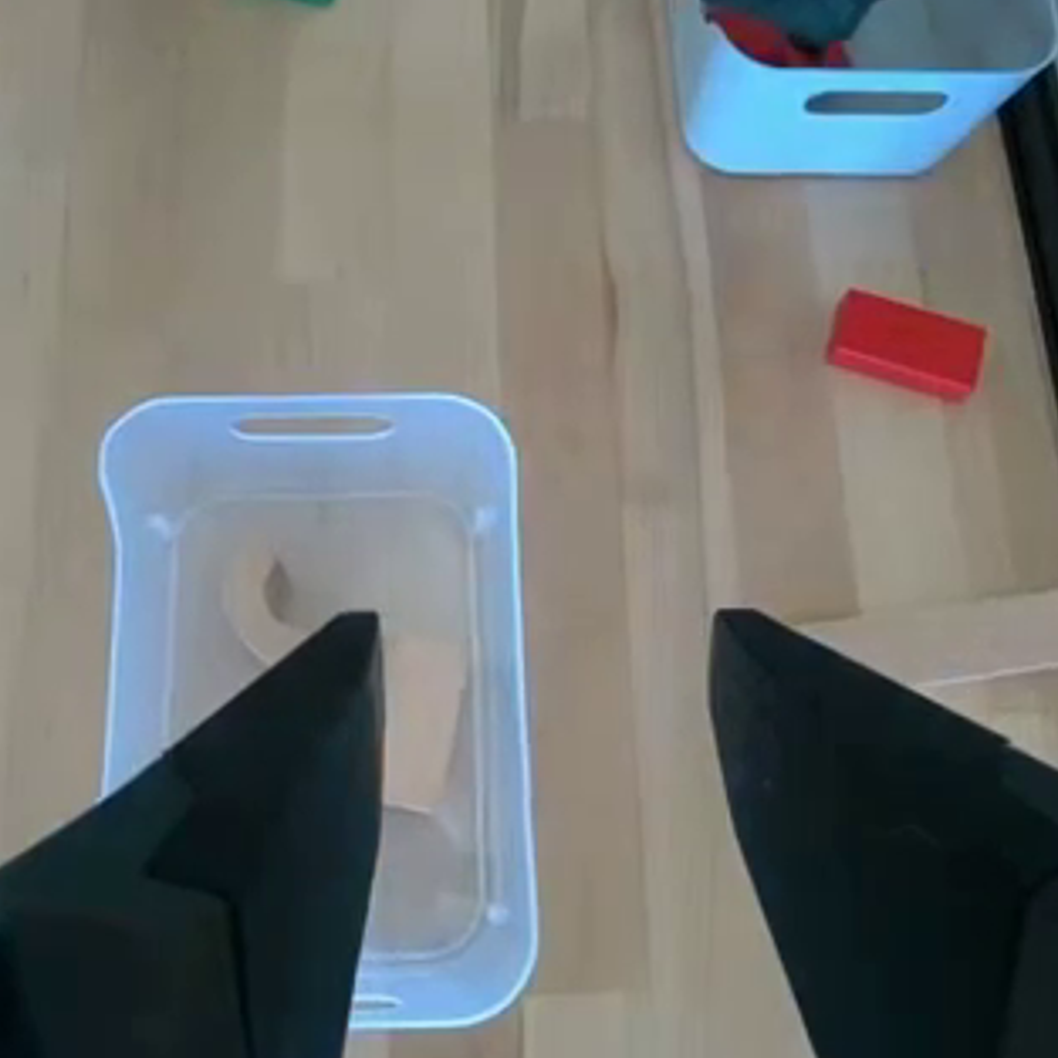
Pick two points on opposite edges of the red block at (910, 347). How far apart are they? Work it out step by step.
Real size ≈ 6.1 cm
Opposite edges: (836, 324), (978, 368)
Apparent size = sqrt((978 - 836)^2 + (368 - 324)^2) = 149 px
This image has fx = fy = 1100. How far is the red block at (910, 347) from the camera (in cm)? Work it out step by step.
Distance = focal length * real size / apparent size = 1100 * 6.1 / 149 = 45.0 cm
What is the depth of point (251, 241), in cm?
48.0
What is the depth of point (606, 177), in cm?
49.8
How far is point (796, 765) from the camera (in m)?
0.088
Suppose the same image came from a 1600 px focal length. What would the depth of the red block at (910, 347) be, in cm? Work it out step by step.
Distance = focal length * real size / apparent size = 1600 * 6.1 / 149 = 65.5 cm
